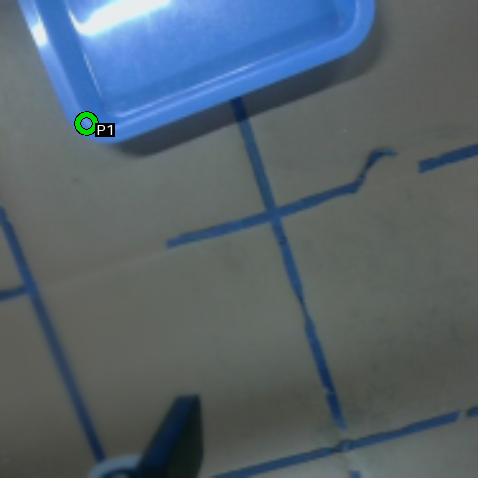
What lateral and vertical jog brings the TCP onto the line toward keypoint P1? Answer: Left: 19 centimeters, up: 13 centimeters.
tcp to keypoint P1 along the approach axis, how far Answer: 23 centimeters.
